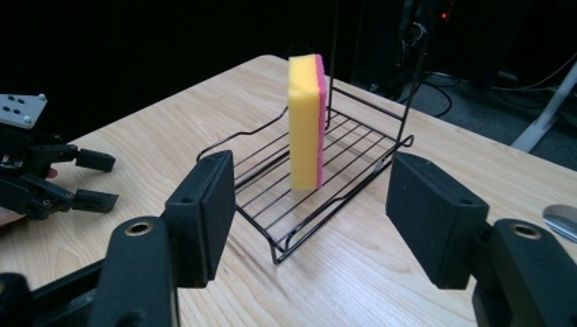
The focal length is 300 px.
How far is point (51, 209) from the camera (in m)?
0.280
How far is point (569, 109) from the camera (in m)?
1.516
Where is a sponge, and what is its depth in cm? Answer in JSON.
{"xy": [306, 85], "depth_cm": 23.1}
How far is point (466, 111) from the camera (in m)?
1.555
